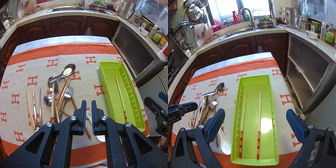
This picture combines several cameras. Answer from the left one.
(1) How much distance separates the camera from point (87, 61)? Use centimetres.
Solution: Around 36.6cm.
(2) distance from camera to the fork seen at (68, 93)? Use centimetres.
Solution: Around 27.9cm.
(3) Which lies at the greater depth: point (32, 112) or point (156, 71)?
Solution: Point (156, 71).
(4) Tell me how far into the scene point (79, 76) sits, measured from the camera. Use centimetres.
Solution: Around 32.0cm.
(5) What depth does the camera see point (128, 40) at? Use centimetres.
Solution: Around 67.4cm.
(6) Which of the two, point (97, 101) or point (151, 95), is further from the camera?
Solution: Point (151, 95).
